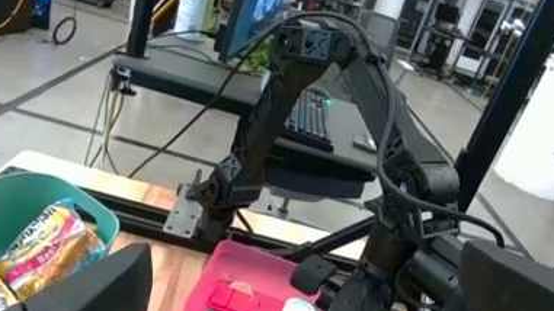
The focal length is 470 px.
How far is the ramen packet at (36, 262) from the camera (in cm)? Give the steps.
Physical size ≈ 11.5 cm
Opposite edges: (9, 285), (84, 223)
Size in the image = sqrt((84 - 9)^2 + (285 - 223)^2) = 97 px
Distance from the camera = focal length * physical size / size in the image = 470 * 11.5 / 97 = 55.7 cm
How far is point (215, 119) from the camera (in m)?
3.801
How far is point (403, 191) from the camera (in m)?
0.483
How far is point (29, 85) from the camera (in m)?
3.473
